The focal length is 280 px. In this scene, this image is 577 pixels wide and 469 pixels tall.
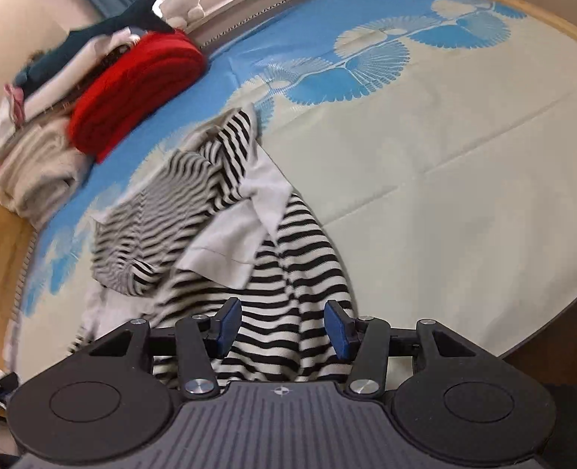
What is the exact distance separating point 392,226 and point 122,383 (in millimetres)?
262

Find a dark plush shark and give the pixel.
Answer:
(97, 29)

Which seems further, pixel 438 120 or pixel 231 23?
pixel 231 23

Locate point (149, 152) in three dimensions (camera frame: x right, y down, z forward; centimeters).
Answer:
(-37.7, -22.6, 67.6)

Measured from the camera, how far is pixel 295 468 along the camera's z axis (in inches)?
1.37

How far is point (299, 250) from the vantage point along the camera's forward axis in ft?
0.922

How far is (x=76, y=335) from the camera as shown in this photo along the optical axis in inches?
17.18

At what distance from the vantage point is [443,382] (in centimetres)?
5.3

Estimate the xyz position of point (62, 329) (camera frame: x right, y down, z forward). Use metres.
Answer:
(-0.545, 0.227, 0.482)

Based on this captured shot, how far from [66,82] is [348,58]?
1018 millimetres

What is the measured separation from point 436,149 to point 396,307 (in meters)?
0.190

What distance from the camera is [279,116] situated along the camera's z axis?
0.458 meters

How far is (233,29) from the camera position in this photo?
3.445ft

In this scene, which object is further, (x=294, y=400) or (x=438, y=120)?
(x=438, y=120)

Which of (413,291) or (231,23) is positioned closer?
(413,291)

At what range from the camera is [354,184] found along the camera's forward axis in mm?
313

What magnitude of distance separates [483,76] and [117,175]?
0.929 metres

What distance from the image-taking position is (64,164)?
0.818 metres
